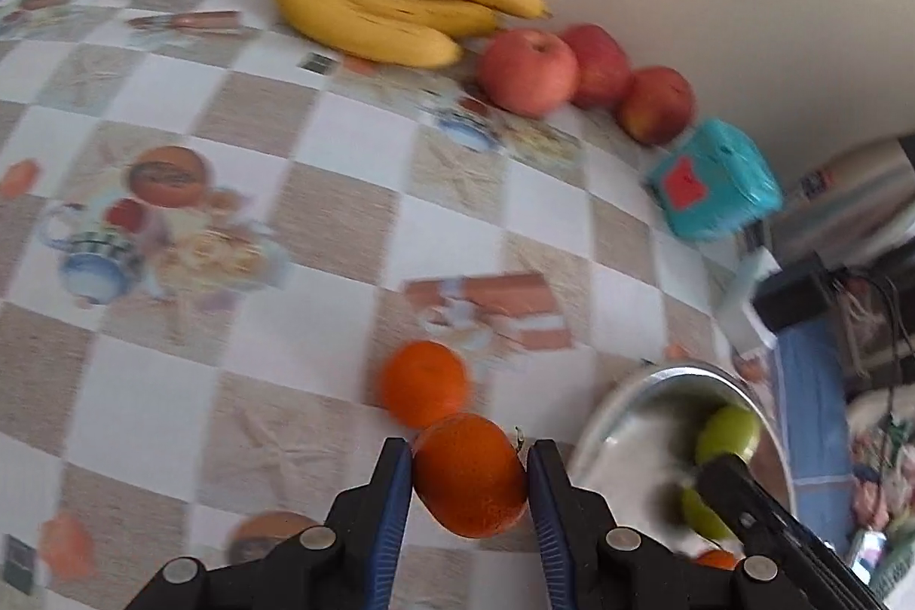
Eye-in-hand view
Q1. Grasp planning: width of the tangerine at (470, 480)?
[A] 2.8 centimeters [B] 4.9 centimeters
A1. [A]

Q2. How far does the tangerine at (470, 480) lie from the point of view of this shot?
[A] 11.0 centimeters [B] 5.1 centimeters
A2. [A]

